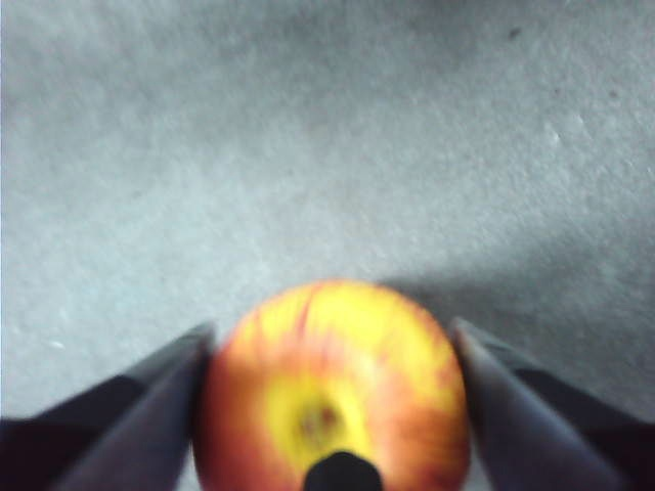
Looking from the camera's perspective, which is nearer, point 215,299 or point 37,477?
point 37,477

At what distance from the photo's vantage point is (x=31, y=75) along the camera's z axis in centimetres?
18.5

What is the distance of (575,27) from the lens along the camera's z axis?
164 mm

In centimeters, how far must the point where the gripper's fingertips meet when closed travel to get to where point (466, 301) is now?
5.0

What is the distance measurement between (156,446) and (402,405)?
0.170 feet

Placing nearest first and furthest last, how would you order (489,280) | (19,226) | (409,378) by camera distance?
(409,378) < (489,280) < (19,226)

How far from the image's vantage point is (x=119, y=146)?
176 millimetres

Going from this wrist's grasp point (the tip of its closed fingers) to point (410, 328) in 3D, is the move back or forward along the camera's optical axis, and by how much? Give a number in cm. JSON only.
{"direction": "back", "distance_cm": 3.7}

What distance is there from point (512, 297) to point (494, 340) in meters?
0.041

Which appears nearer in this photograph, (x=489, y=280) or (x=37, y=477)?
(x=37, y=477)

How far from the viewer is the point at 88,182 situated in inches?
6.92

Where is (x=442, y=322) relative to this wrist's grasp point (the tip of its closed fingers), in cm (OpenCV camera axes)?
(3.6, 0.1, 2.2)

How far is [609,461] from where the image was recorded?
0.071 metres

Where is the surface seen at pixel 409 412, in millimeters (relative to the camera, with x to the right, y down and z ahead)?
(14, 33, 90)

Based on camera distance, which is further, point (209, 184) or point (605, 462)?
point (209, 184)

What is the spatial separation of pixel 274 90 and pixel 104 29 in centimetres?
7.5

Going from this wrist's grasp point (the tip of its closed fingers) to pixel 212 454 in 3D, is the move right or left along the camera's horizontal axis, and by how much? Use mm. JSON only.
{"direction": "left", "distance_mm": 25}

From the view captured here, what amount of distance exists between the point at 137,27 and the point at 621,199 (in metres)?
0.189

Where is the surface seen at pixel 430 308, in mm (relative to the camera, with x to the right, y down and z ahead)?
(32, 22, 157)

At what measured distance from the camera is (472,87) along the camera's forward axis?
165 millimetres

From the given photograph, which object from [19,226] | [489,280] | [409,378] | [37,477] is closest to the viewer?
[37,477]

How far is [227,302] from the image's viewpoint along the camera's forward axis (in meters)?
0.164

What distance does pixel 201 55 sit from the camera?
0.178m

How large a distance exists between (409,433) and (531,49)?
0.141m

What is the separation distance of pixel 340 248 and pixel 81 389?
0.345ft

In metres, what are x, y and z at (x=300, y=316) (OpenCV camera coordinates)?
(-0.008, 0.016, 0.099)

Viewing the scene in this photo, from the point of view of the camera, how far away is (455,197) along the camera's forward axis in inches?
6.32
